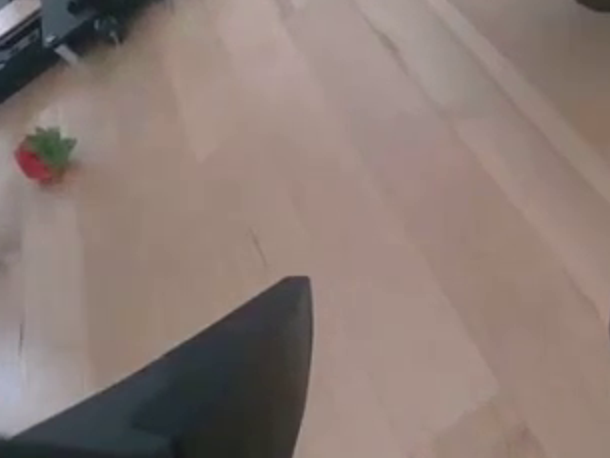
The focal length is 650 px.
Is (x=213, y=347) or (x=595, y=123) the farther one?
(x=595, y=123)

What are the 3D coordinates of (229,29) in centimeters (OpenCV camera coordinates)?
(-5.5, -15.0, 50.0)

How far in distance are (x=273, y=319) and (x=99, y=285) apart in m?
0.345

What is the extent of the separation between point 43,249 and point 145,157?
91 millimetres

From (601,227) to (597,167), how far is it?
0.032m

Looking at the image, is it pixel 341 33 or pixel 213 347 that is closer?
pixel 213 347

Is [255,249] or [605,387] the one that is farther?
[255,249]

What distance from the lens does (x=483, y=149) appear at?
0.315m

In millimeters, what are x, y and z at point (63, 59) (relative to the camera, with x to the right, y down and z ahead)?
(-214, -153, 618)

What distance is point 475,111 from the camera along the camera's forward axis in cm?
33.2

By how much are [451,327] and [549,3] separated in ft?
0.642

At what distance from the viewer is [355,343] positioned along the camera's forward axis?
29.7 cm

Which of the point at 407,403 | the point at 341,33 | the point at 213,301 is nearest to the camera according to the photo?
the point at 407,403

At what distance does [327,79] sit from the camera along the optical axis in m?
0.410

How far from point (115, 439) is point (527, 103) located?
0.295 metres

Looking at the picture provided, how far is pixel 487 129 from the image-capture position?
32.1cm

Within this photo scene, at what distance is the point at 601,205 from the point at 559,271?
3.5cm

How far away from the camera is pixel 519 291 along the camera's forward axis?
0.875ft

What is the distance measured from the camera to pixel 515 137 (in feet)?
1.016

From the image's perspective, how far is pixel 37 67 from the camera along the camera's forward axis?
2.046ft

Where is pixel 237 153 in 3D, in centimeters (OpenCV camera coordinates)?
(-4.1, -4.7, 41.7)

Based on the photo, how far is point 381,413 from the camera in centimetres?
27.2

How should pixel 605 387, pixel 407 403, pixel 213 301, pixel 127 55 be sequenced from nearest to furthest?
pixel 605 387
pixel 407 403
pixel 213 301
pixel 127 55
